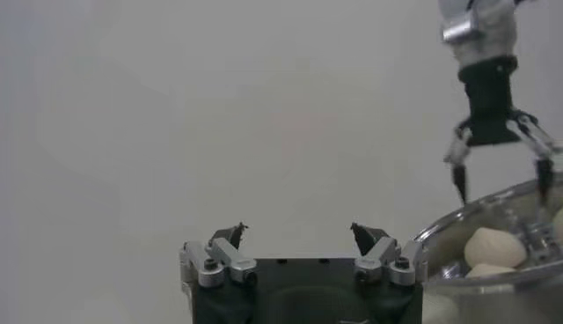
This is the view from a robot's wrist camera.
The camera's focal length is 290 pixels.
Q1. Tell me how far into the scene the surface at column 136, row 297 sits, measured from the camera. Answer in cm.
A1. It's 55.7 cm away.

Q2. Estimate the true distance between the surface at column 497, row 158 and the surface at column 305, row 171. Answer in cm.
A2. It's about 42.8 cm.

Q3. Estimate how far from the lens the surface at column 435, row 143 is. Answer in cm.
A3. I'd estimate 62.9 cm.

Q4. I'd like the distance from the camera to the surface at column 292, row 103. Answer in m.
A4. Somewhere near 0.612 m.

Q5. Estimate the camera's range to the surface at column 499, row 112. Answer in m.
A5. Roughly 0.366 m from the viewpoint.

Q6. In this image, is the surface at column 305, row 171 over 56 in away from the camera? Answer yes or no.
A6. no

